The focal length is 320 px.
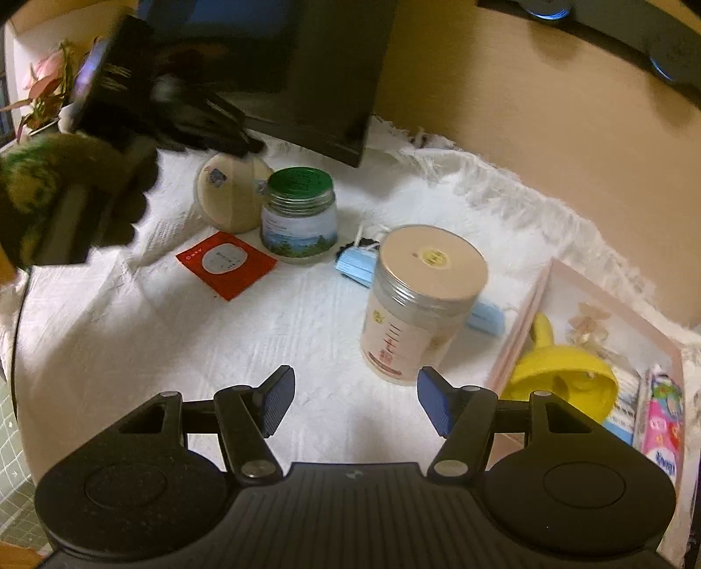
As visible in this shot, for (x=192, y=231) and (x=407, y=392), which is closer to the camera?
(x=407, y=392)

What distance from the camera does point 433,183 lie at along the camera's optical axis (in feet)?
1.129

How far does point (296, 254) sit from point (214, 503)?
27.9 cm

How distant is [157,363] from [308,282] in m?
0.158

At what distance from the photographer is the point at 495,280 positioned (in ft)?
1.100

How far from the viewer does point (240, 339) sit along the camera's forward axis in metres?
0.259

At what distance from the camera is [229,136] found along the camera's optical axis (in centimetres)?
23.3

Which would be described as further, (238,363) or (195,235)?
(195,235)

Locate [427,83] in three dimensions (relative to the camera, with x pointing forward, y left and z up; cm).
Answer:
(33.9, -9.8, 26.6)

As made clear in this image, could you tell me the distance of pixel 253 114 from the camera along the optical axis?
1.211 feet

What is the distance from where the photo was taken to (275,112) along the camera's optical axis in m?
0.346

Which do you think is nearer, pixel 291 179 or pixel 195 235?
pixel 291 179

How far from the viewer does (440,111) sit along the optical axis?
35.2cm

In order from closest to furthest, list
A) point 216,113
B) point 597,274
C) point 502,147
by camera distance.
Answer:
point 216,113
point 597,274
point 502,147

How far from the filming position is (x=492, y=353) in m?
0.272

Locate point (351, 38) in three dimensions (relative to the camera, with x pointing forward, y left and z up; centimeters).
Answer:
(24.3, -0.3, 24.7)

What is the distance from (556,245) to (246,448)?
34.9cm

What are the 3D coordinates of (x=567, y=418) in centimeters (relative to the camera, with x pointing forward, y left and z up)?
(7.0, -5.9, -3.3)

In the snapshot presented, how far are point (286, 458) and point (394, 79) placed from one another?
438mm

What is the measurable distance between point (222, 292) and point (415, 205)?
225 mm

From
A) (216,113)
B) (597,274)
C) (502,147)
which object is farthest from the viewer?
(502,147)

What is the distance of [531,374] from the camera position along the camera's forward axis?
184mm

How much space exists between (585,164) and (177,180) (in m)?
0.509
